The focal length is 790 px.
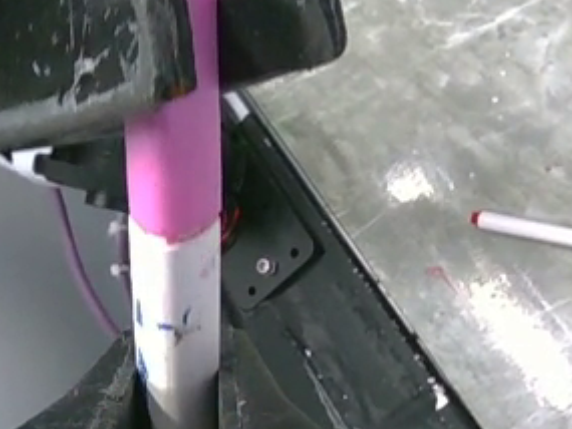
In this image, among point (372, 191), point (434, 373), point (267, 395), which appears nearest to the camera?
point (267, 395)

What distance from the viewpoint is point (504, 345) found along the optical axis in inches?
17.23

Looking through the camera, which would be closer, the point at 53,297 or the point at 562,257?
the point at 562,257

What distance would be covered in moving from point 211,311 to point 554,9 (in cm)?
39.2

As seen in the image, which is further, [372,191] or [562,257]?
[372,191]

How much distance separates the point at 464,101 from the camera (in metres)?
0.473

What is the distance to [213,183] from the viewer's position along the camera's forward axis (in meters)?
0.108

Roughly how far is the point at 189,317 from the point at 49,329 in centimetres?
55.9

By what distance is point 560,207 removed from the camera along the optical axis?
43.3cm

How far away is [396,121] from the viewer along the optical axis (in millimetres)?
495

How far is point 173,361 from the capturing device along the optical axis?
0.381 ft

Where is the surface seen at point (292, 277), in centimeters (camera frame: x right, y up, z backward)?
(0.3, -4.1, -51.0)

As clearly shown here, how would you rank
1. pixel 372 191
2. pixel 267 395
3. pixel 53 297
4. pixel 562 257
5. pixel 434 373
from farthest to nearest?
pixel 53 297 → pixel 372 191 → pixel 434 373 → pixel 562 257 → pixel 267 395

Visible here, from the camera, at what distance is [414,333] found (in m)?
0.469

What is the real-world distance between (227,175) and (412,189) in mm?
123

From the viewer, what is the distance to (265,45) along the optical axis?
8.7 cm

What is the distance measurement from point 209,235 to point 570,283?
0.353m

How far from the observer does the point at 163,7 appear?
80mm

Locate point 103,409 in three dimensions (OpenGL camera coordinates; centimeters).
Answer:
(-2.3, -2.5, -9.7)

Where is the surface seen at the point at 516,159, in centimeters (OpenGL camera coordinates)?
(12.6, 3.0, -45.1)

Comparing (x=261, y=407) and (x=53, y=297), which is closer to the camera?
(x=261, y=407)

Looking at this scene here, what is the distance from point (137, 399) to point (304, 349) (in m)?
0.393

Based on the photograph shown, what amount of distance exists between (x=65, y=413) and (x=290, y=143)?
1.465ft
